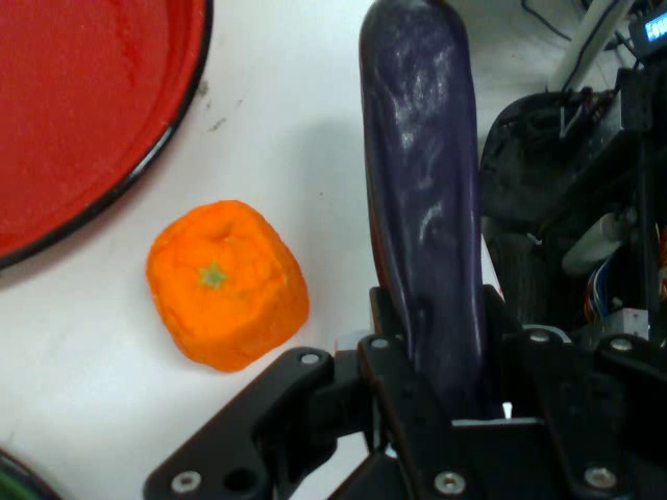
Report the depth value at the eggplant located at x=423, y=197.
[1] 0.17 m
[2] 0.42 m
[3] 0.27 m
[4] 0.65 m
[1] 0.17 m
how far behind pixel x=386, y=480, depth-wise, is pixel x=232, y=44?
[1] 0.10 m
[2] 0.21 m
[2] 0.21 m
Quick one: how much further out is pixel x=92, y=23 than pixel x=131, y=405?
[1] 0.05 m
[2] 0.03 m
[1] 0.05 m
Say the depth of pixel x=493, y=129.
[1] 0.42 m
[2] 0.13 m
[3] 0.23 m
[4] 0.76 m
[4] 0.76 m
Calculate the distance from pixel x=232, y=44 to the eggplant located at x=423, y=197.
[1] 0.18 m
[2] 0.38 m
[1] 0.18 m
